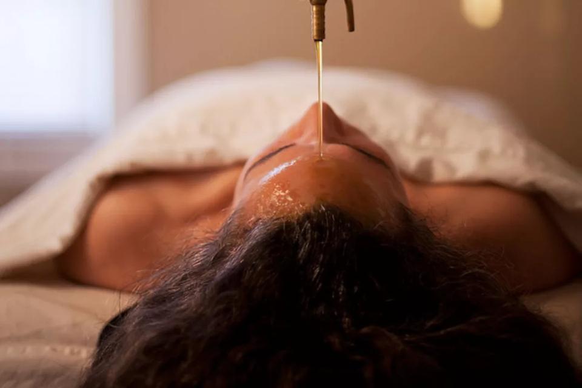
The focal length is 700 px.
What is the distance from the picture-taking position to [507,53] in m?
1.86

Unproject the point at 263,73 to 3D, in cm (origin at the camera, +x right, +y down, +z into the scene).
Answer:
(-6, -25, 146)

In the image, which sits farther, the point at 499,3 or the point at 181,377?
the point at 499,3

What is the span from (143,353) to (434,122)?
740mm

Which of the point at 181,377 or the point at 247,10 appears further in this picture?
the point at 247,10

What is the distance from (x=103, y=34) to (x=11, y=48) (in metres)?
0.25

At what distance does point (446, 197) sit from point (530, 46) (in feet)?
3.31

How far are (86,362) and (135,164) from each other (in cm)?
39

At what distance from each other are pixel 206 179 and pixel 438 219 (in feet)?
1.22

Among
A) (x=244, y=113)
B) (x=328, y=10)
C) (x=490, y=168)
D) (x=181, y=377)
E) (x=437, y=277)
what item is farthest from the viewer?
(x=328, y=10)

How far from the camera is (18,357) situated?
0.73 metres

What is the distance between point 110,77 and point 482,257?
1.40m

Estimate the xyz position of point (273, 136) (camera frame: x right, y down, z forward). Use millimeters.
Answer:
(-28, -91, 1106)

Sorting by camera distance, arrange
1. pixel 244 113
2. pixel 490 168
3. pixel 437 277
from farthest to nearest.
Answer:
1. pixel 244 113
2. pixel 490 168
3. pixel 437 277

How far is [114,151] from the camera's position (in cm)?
111

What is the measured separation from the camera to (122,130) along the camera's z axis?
4.72 feet

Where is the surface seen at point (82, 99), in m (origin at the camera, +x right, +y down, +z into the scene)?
(-0.57, -0.26, 1.91)

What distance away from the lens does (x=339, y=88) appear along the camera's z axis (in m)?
1.25

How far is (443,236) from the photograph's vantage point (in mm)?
768

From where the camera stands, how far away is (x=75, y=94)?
1.90m

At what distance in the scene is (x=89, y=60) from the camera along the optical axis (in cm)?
188

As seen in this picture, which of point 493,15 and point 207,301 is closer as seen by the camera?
point 207,301

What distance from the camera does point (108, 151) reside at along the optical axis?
3.73 feet
